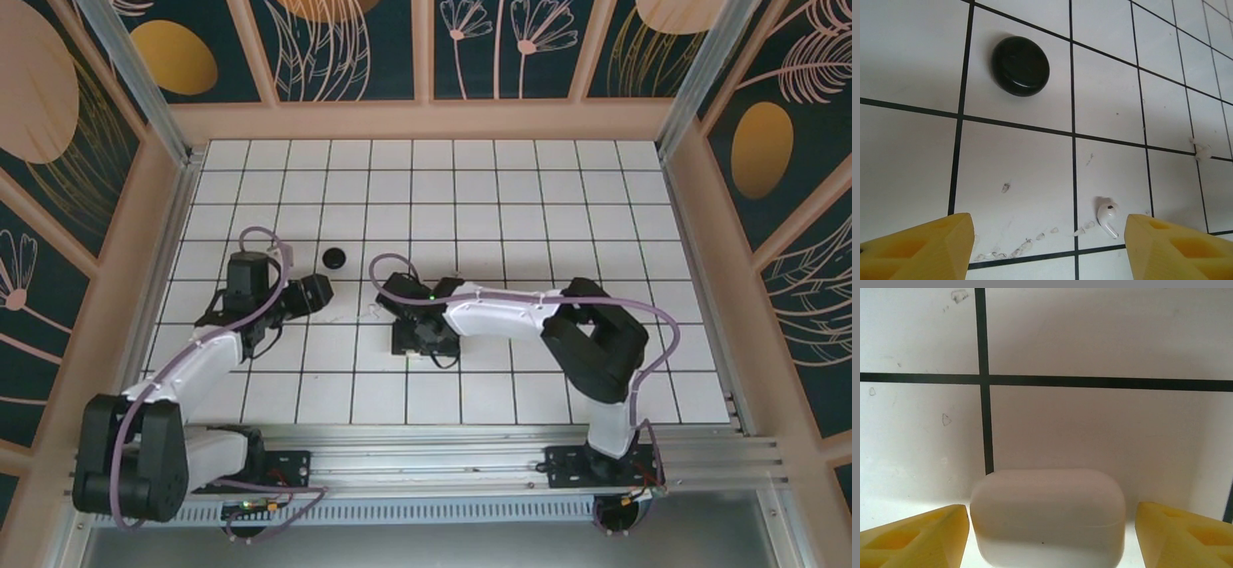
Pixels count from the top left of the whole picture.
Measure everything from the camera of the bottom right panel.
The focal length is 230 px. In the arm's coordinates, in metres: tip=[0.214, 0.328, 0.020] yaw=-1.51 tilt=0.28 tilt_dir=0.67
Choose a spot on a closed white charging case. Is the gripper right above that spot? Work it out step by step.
Closed white charging case: at (1047, 515)
Spot straight below the gripper: (1051, 515)
Offset right in the image ≈ 0.000 m
Offset up in the image ≈ 0.005 m
Image right, in the arm's axes = (cos(yaw), sin(yaw)) = (cos(-1.51), sin(-1.51)) = (0.061, -0.998)
Image up, in the arm's axes = (-sin(yaw), cos(yaw)) = (0.998, 0.061)
Move = offset right · image right + offset up · image up = 0.000 · (0.061, -0.998) + 0.005 · (0.998, 0.061) = (0.005, 0.000) m
Goal = tip + move = (0.214, 0.328) + (0.005, 0.000) = (0.219, 0.328) m
Length of the move = √(0.005² + 0.000²) = 0.005 m
Lined up (within 0.02 m)? 0.005 < 0.02, so yes
